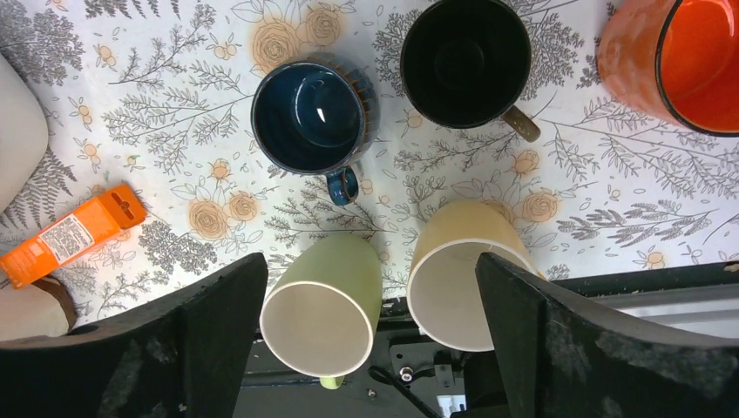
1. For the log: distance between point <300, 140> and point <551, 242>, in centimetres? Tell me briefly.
As the crow flies, point <300, 140> to point <551, 242> is 22.3 cm.
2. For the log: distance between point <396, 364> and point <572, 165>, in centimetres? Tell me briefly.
As the crow flies, point <396, 364> to point <572, 165> is 24.7 cm.
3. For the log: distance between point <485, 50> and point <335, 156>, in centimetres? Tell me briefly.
As the crow flies, point <485, 50> to point <335, 156> is 13.0 cm.
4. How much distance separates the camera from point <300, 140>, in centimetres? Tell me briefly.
The camera sees point <300, 140> at a depth of 29.7 cm.
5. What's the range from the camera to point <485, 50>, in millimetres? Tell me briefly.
Point <485, 50> appears at a camera distance of 261 mm.
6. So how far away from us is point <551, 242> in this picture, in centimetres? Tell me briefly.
From the viewpoint of this photo, point <551, 242> is 31.4 cm away.
